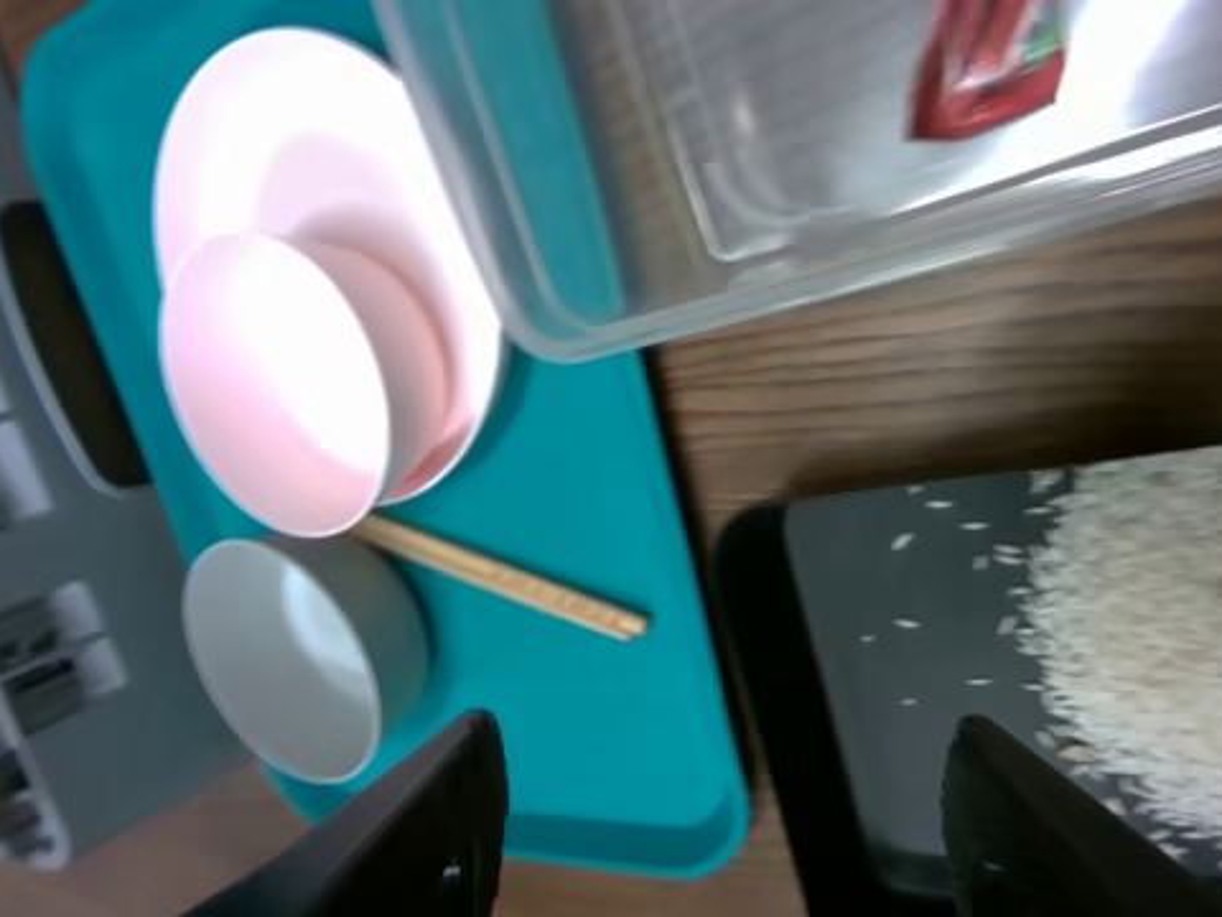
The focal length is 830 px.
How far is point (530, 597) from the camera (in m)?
0.345
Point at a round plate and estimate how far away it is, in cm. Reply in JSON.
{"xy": [296, 161], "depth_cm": 33.3}
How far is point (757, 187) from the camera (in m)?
0.263
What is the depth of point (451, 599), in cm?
37.9
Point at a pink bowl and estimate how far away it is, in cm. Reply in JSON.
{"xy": [306, 370], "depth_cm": 36.3}
